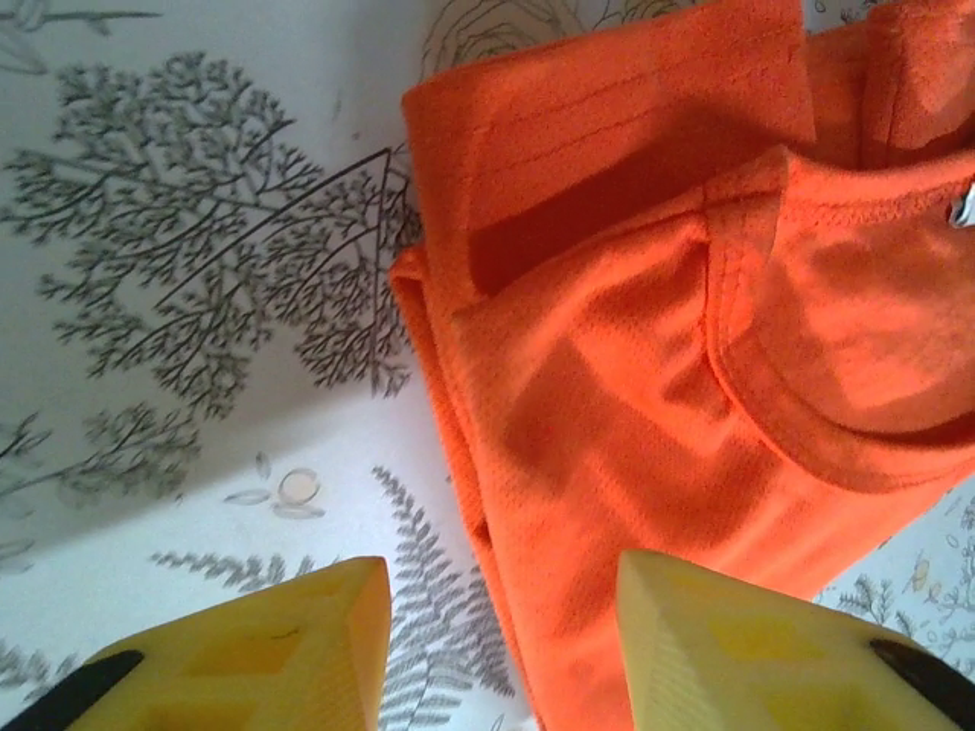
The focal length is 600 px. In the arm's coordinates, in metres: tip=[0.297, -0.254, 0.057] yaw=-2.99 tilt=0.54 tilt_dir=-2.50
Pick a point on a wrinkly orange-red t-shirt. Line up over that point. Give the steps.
Wrinkly orange-red t-shirt: pixel (686, 293)
Going straight down, the gripper lands at: (414, 491)
Error right in the image ≈ 0.045 m
Error up in the image ≈ 0.043 m
Image right, in the arm's axes = (cos(yaw), sin(yaw)) = (cos(-2.99), sin(-2.99)) = (-0.989, -0.151)
Image up, in the arm's axes = (-sin(yaw), cos(yaw)) = (0.151, -0.989)
Move = error right * image right + error up * image up = 0.045 * (-0.989, -0.151) + 0.043 * (0.151, -0.989) = (-0.038, -0.049) m
Target = tip + move = (0.297, -0.254) + (-0.038, -0.049) = (0.259, -0.303) m
Distance to move = sqrt((-0.038)^2 + (-0.049)^2) = 0.062 m
Lined up to begin with (within 0.02 m)? 0.062 >= 0.02, so no
